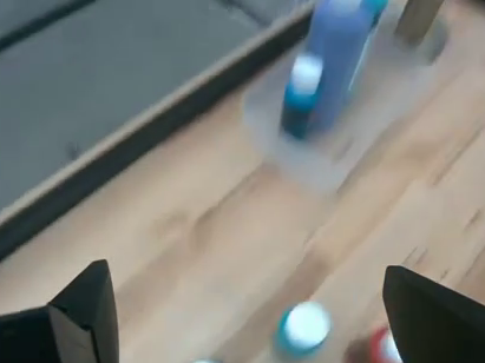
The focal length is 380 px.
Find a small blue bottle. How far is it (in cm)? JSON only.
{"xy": [301, 93], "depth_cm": 35.6}
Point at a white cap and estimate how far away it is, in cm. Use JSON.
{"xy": [308, 319], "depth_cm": 24.8}
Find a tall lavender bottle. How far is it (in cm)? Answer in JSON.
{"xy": [342, 19], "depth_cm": 31.6}
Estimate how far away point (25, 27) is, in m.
1.631
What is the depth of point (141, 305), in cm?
34.0
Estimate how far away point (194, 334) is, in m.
0.333
